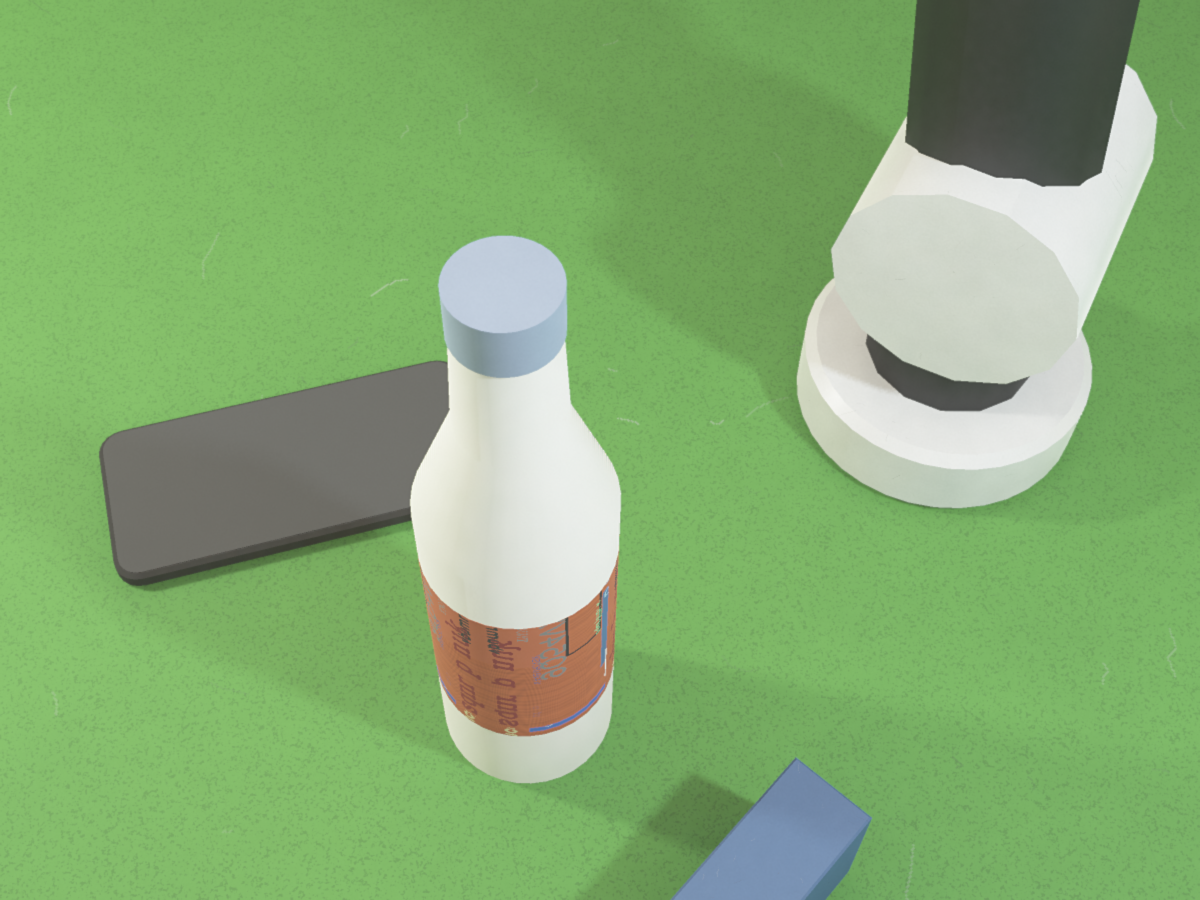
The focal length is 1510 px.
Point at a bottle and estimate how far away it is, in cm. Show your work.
Location: (517, 524)
Endpoints: (411, 505), (619, 513)
Apparent size = sqrt((619 - 411)^2 + (513 - 505)^2) = 208 px
Real size ≈ 5.8 cm
Depth = focal length * real size / apparent size = 1510 * 5.8 / 208 = 42.1 cm
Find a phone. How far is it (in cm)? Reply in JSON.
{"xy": [269, 473], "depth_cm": 59.0}
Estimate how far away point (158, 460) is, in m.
0.592
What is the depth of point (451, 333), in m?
0.355
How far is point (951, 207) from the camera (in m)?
0.478
